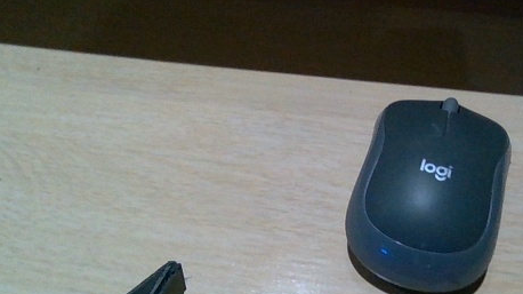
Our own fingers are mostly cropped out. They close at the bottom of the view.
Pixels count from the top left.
- The computer mouse at (423, 219) — how far ahead of the fingertips along the approach axis (inches)? Don't use digits.
- Two inches
- For the computer mouse at (423, 219), what's the left/right correction for the gripper (inches)? Don't use digits.
- One inch right
